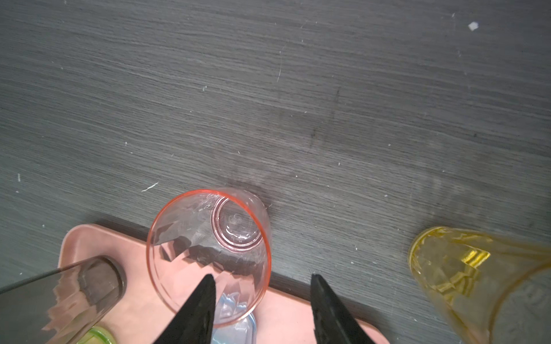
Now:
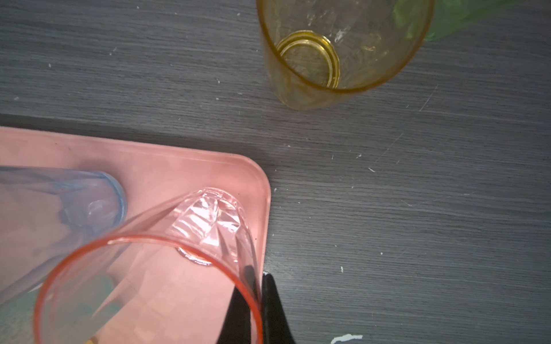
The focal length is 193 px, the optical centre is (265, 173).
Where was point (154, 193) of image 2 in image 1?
[280, 329]
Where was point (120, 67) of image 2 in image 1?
[273, 220]
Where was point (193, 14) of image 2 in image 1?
[344, 189]
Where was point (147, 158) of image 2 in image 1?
[281, 301]
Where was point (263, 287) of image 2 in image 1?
on the gripper
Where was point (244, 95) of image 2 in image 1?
[378, 265]
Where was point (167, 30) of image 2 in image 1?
[318, 198]
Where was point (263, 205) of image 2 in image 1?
out of view
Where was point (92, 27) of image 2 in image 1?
[257, 185]
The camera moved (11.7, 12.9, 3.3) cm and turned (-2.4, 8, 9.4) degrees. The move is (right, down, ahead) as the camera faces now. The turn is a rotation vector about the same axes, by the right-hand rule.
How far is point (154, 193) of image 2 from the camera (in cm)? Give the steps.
Same point in image 1: (280, 329)
Lens distortion: small, but non-square pixels can throw off triangulation
Depth by eye ≈ 18.3 cm
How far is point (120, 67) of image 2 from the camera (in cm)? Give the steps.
Same point in image 1: (273, 220)
Lens distortion: small, but non-square pixels can throw off triangulation
Depth by eye ≈ 17.4 cm
